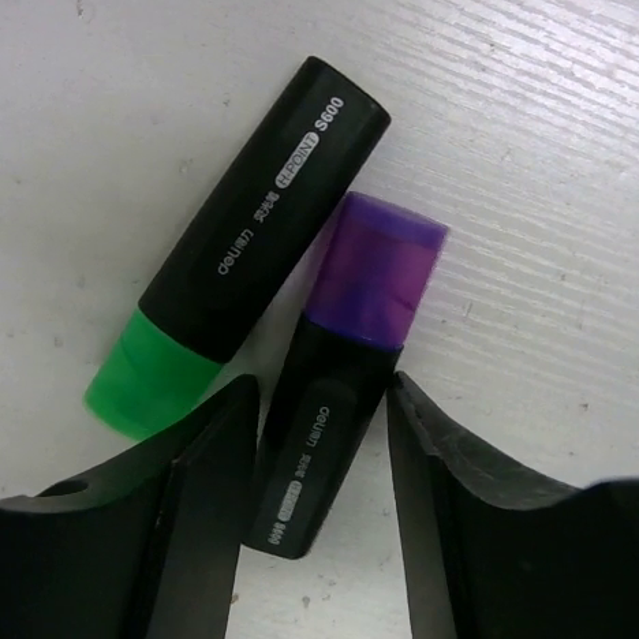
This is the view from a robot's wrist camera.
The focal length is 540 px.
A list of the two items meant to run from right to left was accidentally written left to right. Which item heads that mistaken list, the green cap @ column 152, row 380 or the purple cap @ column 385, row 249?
the green cap
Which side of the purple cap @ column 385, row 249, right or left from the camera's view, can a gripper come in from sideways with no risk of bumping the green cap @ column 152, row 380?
right
